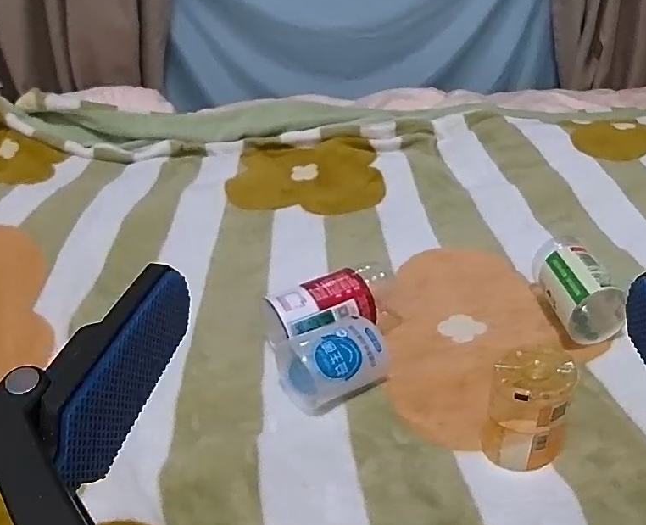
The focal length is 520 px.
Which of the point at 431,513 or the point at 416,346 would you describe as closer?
the point at 431,513

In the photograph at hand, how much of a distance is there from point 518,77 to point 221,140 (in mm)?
910

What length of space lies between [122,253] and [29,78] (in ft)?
3.26

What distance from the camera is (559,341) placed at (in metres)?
0.49

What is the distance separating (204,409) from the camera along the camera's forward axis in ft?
1.52

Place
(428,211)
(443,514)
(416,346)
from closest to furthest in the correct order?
(443,514)
(416,346)
(428,211)

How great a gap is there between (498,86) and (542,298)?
3.344 ft

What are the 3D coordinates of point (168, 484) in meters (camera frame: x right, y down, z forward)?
(-0.128, 0.184, 0.384)

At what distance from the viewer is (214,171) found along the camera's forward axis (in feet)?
2.86

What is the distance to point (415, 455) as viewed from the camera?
0.40m

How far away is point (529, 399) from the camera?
350 millimetres

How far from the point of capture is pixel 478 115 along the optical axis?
3.069 ft

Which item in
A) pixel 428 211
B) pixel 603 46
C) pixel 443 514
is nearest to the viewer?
pixel 443 514

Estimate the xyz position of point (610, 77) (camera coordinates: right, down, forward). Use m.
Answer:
(0.800, -0.491, 1.232)

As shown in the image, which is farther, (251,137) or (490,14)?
(490,14)

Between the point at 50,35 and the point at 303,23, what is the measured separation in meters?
0.73

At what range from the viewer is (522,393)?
0.35 meters

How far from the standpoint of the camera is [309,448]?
41.9 centimetres

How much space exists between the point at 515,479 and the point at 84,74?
134.4 cm

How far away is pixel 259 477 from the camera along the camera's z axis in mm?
392

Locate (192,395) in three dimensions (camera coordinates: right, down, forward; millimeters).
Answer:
(-125, 130, 478)

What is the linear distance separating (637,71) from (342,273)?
1.22m

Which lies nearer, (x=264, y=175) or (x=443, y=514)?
(x=443, y=514)
